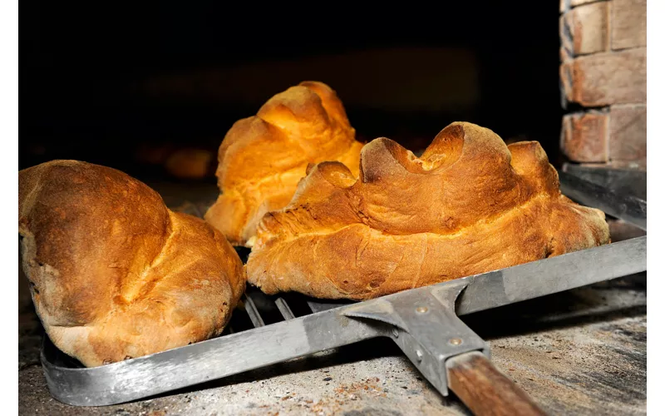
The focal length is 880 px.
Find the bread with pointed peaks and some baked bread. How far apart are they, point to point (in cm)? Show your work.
Bread with pointed peaks: pixel (120, 264), depth ≈ 75.6 cm
Baked bread: pixel (419, 217), depth ≈ 78.3 cm
Gap across the image ≈ 26.3 cm
Depth gap = 78.3 − 75.6 = 2.7 cm
Distance = √(gap across the image² + depth gap²) = √(26.3² + 2.7²) = 26.4 cm
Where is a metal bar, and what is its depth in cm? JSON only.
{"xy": [328, 328], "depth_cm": 74.7}
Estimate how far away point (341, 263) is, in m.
0.793
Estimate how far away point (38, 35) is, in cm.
102.7
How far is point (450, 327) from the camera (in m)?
0.683
